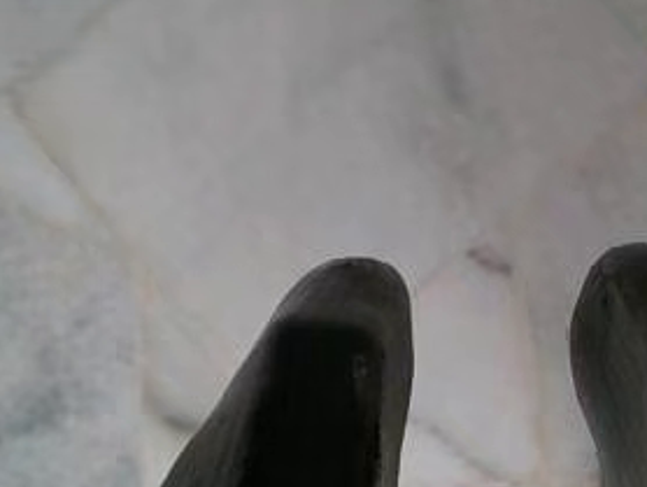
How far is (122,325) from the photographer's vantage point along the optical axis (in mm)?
744

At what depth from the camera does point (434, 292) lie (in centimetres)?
68.1

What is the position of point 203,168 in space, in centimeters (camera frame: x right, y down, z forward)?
(-8.9, -5.6, 72.9)

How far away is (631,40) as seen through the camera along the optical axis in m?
0.650

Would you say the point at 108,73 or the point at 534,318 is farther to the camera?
the point at 108,73

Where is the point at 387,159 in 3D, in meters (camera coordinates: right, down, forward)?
(0.047, -0.061, 0.691)

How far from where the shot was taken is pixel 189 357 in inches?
28.70

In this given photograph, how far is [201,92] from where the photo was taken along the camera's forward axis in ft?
2.399

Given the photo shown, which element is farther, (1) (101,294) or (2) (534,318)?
(1) (101,294)

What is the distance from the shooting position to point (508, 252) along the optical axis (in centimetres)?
66.8

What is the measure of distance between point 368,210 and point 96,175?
21.5cm

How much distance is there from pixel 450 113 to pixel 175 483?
62.8 cm

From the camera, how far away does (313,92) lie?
2.321 feet

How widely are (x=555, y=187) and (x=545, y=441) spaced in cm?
17.8

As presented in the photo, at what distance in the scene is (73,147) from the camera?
758 millimetres

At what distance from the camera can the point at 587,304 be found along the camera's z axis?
0.317ft

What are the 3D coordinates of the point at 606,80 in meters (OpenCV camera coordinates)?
(0.198, -0.115, 0.654)

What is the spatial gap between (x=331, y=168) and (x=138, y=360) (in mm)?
206

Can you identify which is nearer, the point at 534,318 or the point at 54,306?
the point at 534,318

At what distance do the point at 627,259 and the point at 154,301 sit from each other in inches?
26.17

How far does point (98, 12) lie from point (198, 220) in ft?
0.596
